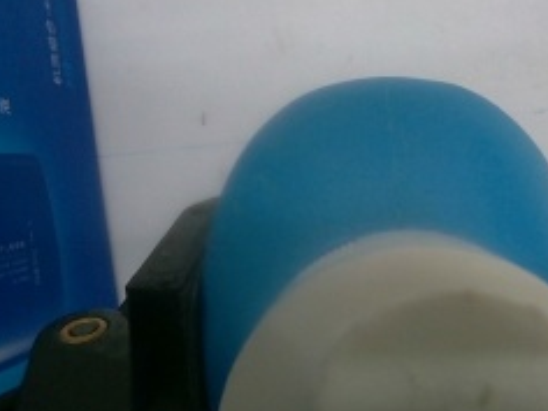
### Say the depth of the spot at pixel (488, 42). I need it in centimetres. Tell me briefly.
The camera is 22.1 cm from the spot at pixel (488, 42).

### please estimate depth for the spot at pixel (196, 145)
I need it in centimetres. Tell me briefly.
Around 24.4 cm.

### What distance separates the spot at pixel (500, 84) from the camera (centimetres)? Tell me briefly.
It's 22.2 cm away.

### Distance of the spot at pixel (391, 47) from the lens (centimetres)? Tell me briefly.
Maybe 22.8 cm.

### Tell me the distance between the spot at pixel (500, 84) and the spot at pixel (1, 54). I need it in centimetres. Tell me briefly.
About 20.4 cm.

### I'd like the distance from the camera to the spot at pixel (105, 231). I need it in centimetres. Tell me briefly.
The spot at pixel (105, 231) sits about 24.9 cm away.

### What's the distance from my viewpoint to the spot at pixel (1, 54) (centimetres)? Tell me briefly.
Around 19.0 cm.

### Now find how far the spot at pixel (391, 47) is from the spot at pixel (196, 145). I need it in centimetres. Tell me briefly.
Roughly 10.2 cm in a straight line.

